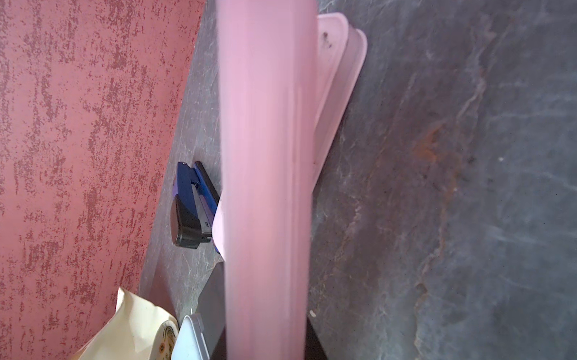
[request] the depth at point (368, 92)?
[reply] Around 16.6 cm.
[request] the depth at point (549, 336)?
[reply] Around 10.0 cm.
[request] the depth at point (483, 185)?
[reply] Around 11.9 cm.
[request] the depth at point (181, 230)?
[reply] Around 23.8 cm.
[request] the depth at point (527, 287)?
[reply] Around 10.5 cm.
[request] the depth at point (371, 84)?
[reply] Around 16.5 cm.
